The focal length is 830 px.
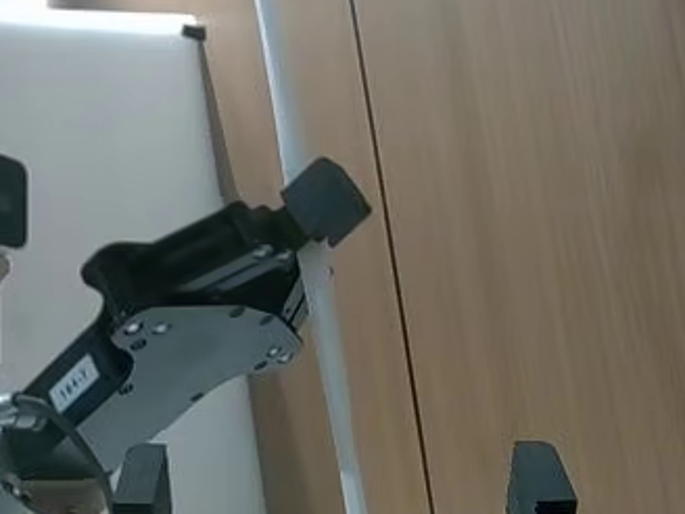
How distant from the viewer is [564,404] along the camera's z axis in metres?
0.47

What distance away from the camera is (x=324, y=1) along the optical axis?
2.176 feet

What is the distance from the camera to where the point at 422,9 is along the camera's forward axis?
54.4cm

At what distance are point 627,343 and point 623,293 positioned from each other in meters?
0.03

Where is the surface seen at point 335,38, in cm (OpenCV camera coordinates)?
(-0.7, -17.1, 65.6)

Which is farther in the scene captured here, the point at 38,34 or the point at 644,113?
the point at 38,34

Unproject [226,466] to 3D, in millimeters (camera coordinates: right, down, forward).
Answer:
(-128, 231, 890)

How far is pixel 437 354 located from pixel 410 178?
12.3 cm

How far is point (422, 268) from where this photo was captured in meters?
0.58

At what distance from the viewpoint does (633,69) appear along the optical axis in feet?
1.32

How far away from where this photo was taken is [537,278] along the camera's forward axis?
0.48 metres

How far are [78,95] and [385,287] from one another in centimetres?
43.9

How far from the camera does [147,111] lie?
900 mm

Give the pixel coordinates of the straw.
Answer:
(335, 389)

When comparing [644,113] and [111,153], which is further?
[111,153]

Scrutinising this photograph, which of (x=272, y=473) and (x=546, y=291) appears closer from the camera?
(x=546, y=291)

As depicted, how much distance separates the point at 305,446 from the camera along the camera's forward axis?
80.1cm

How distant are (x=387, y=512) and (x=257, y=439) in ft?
0.92
